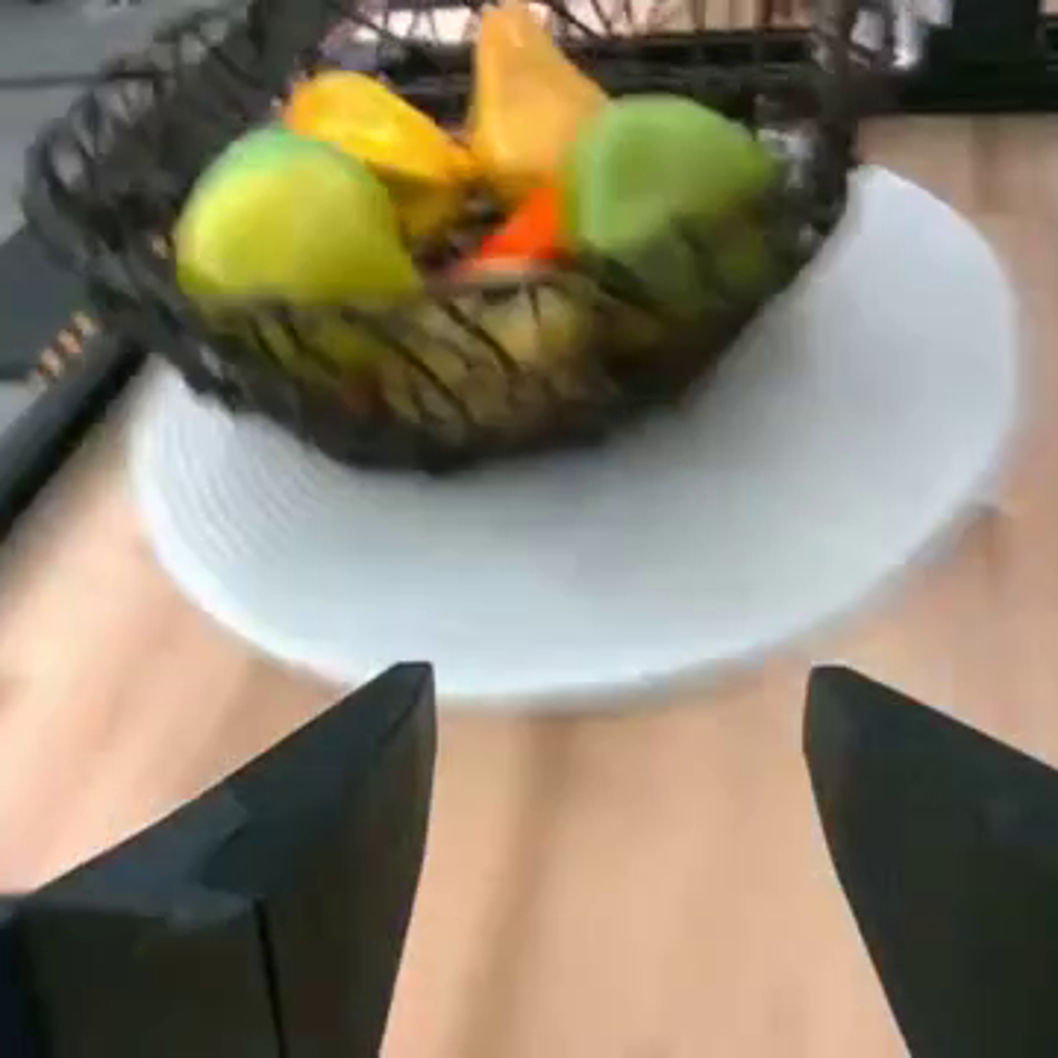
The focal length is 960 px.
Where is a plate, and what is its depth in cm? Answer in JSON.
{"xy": [583, 574], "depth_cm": 31.4}
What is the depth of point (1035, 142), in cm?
45.2
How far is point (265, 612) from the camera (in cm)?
32.4
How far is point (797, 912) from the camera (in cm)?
23.9
